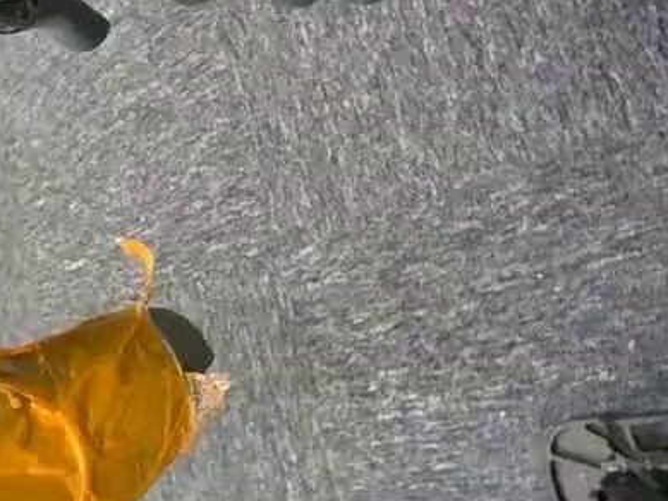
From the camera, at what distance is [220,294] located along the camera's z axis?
78.6 centimetres

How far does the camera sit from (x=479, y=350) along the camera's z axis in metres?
0.624

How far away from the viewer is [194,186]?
79.5 cm

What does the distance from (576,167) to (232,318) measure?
377 millimetres

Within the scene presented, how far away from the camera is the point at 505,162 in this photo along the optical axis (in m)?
0.594

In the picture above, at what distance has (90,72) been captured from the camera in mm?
885

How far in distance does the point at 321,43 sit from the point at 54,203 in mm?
478

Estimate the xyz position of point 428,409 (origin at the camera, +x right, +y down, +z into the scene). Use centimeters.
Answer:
(7.6, 13.3, 65.6)

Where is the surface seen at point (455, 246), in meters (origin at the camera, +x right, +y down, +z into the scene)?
(0.095, -0.005, 0.625)

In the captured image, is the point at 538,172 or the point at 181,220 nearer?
the point at 538,172

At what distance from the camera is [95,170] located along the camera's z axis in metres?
0.896

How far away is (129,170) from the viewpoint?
33.71 inches

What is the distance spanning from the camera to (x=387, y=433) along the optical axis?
0.683 meters

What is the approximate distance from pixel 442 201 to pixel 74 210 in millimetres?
523

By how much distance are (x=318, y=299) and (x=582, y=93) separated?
0.294m

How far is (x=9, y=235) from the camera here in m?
1.026

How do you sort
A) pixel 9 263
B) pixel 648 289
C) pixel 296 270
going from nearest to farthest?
pixel 648 289
pixel 296 270
pixel 9 263

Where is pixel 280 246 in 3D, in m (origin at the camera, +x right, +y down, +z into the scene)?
(-0.055, -0.005, 0.732)

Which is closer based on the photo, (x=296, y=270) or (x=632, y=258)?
(x=632, y=258)

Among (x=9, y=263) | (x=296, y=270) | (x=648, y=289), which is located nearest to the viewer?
(x=648, y=289)

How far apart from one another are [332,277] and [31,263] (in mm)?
519

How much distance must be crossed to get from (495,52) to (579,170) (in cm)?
11.1

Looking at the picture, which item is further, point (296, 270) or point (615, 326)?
point (296, 270)
